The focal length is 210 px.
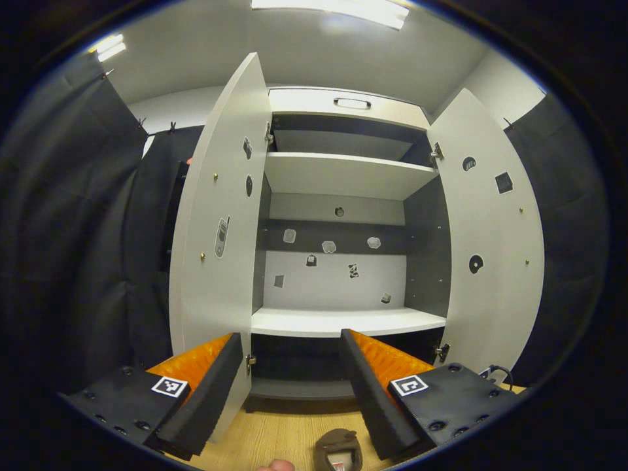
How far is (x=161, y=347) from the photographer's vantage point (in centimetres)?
68.0

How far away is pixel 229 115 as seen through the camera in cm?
21.2

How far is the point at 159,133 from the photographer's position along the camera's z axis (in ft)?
2.894

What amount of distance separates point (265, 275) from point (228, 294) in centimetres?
49.8

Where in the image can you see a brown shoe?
(338, 448)

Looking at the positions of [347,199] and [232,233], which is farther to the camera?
[347,199]

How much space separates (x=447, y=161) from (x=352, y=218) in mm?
432

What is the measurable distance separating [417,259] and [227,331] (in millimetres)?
606

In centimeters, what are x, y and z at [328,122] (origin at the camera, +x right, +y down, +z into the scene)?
(5.2, -38.5, 54.8)

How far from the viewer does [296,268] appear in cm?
76.3

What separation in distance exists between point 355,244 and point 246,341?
0.558 metres

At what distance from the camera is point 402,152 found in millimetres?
685

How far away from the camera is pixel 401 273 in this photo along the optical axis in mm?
783

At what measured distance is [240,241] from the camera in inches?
12.74

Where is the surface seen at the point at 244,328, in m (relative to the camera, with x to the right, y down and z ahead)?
(-0.126, 0.201, 0.344)

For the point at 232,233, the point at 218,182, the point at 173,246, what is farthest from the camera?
the point at 232,233

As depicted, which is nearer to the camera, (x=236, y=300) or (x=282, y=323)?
(x=236, y=300)

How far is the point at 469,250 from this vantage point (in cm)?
37.2
